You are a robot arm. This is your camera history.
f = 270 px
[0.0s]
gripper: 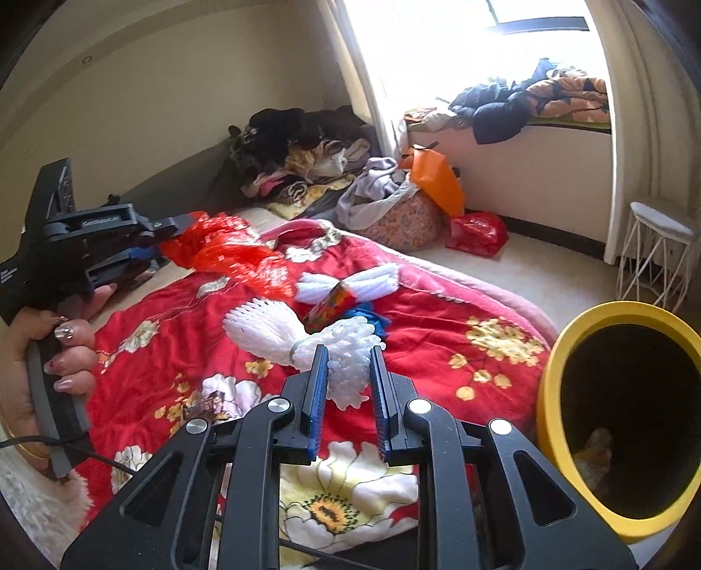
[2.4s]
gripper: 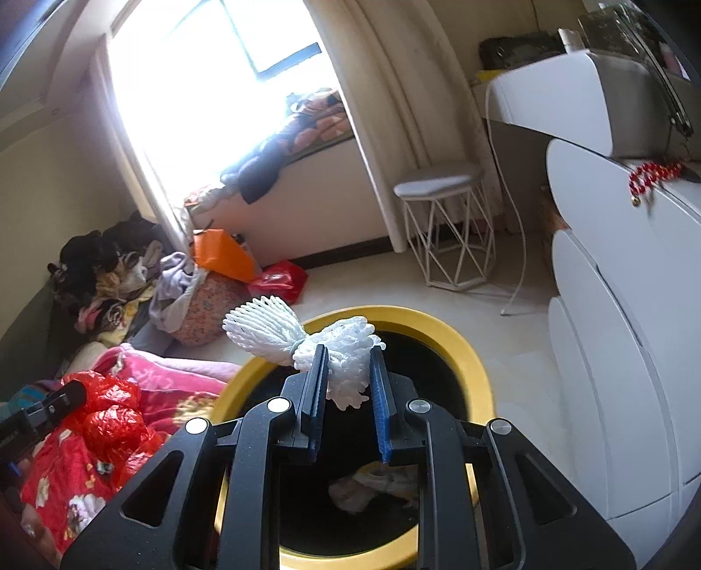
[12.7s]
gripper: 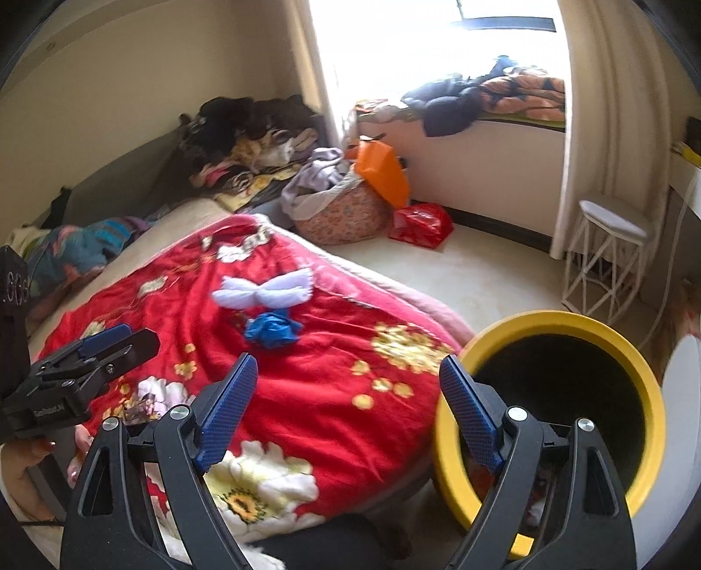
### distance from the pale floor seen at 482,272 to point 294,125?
59.3 inches

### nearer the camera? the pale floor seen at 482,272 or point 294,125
the pale floor seen at 482,272

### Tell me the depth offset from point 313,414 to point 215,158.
46.3 inches

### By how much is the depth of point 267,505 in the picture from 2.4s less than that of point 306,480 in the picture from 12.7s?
5.5 inches

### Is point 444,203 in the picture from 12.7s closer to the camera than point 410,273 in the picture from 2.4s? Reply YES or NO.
NO

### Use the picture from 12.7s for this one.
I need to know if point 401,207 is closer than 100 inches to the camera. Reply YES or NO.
YES

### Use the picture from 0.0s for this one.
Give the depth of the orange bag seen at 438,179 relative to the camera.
52.7 inches

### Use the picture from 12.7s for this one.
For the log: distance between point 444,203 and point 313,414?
61.2 inches

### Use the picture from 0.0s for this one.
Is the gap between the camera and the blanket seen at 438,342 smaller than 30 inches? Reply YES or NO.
YES

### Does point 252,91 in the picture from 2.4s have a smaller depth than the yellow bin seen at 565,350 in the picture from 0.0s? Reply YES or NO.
NO

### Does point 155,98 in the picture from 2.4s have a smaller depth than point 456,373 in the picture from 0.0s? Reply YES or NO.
NO

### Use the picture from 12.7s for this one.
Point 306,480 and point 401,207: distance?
59.9 inches

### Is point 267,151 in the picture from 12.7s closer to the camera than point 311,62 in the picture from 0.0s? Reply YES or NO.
YES

